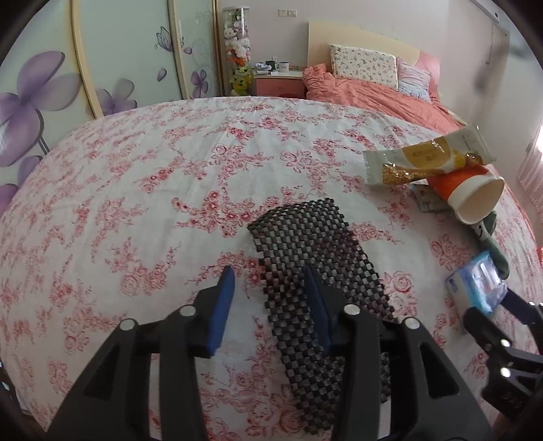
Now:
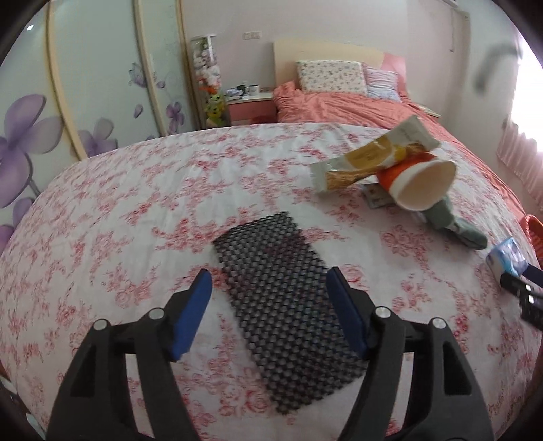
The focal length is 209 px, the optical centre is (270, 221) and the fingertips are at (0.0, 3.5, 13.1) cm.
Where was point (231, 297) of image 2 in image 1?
[267, 297]
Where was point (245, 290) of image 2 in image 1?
[283, 290]
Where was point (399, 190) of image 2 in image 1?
[461, 201]
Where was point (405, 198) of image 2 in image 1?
[462, 209]
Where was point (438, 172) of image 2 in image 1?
[493, 188]
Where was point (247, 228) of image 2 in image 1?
[290, 211]
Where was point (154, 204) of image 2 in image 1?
[177, 170]
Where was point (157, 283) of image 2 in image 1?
[175, 270]
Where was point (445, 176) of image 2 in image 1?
[496, 194]
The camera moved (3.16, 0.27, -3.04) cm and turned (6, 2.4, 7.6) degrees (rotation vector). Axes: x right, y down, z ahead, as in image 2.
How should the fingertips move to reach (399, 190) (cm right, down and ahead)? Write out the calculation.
In image 1: (461, 201)
Lens distortion: too large to triangulate
Depth by eye: about 15.3 cm
Right of the camera: about 11.1 cm
Down from the camera: about -2.7 cm
Offset = (right, down, depth) - fingertips = (11.1, -2.7, 15.3) - (0.0, 3.5, 13.1) = (11.1, -6.2, 2.2) cm
If I closed now, would that point be between the fingertips? no
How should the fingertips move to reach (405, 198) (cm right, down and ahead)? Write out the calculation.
In image 1: (462, 209)
Lens distortion: too large to triangulate
Depth by eye: about 15.9 cm
Right of the camera: about 12.1 cm
Down from the camera: about -2.1 cm
Offset = (right, down, depth) - fingertips = (12.1, -2.1, 15.9) - (0.0, 3.5, 13.1) = (12.1, -5.6, 2.8) cm
If I closed now, would that point be between the fingertips? no
